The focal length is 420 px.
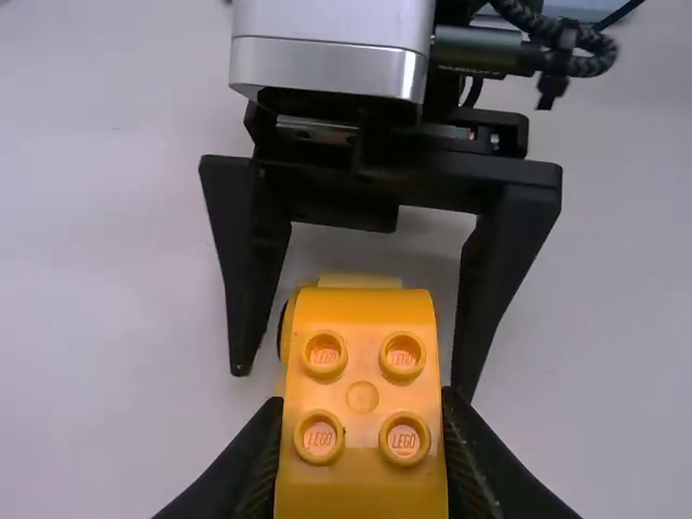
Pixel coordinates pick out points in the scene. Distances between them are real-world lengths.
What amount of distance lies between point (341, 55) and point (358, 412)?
0.075 metres

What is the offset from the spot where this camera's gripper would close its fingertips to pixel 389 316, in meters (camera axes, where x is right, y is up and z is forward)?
(0.007, 0.022, 0.002)

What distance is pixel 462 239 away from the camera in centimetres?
22.0

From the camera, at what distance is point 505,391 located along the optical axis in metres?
0.172

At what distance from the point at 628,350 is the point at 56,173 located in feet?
1.062

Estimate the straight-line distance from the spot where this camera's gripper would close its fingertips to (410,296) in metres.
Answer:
0.030

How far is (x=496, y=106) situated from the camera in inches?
11.48

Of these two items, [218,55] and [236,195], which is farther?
[218,55]

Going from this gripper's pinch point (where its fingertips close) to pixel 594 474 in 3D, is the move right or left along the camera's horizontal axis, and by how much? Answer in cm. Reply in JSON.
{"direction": "right", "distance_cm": 8.7}

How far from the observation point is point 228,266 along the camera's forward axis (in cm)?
14.5

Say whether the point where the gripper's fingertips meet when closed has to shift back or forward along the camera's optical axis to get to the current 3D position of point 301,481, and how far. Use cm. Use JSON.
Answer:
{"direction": "back", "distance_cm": 3.6}

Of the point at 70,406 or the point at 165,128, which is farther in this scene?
the point at 165,128

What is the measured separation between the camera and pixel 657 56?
0.330m

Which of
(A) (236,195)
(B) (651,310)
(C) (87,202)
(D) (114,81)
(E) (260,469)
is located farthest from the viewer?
(D) (114,81)

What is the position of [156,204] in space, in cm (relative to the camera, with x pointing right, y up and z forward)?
(-11.3, 3.3, 23.8)

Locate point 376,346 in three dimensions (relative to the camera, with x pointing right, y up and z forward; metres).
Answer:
(0.005, -0.018, 0.093)

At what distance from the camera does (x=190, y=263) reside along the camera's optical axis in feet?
0.699

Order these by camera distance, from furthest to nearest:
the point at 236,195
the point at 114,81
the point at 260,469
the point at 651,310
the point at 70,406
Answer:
the point at 114,81 → the point at 651,310 → the point at 70,406 → the point at 236,195 → the point at 260,469

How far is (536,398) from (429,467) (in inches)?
5.06

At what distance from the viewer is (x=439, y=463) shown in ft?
0.264

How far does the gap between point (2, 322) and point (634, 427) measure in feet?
0.907

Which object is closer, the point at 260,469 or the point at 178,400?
the point at 260,469

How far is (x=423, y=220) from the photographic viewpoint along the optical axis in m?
0.228

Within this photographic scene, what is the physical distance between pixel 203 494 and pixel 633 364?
184 mm

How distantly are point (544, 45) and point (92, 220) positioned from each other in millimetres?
232

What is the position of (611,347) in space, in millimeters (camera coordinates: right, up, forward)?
(112, -37, 183)

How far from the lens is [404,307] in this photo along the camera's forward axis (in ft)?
0.324
